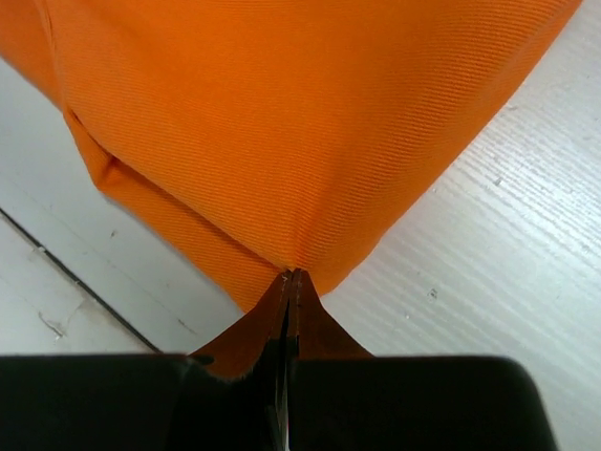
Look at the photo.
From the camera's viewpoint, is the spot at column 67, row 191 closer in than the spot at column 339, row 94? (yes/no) no
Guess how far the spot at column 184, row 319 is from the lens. ~19.1 cm
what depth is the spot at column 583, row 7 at ~16.8 cm
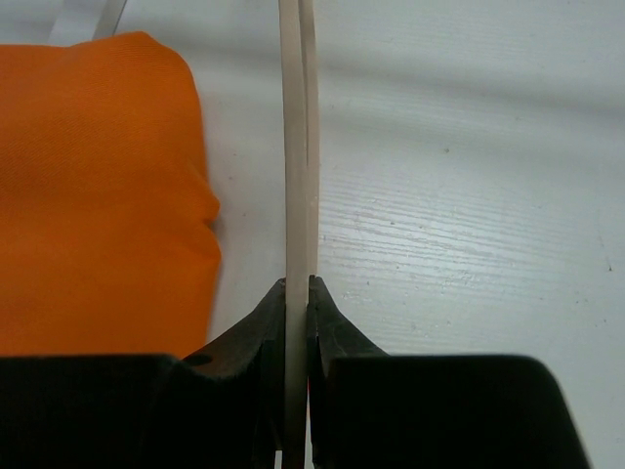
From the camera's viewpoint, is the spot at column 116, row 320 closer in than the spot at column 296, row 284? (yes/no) no
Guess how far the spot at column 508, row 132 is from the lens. ~26.4 cm
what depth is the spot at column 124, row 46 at ~23.0 cm
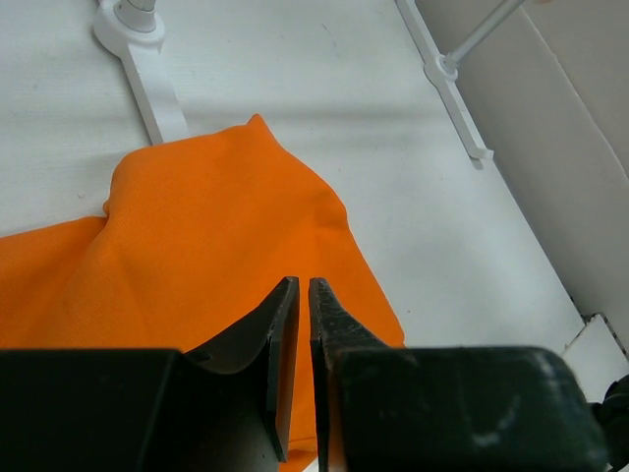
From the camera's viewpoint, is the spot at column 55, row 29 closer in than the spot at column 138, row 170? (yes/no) no
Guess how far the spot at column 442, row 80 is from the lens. ~66.1 cm
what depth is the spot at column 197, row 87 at ~39.4 cm
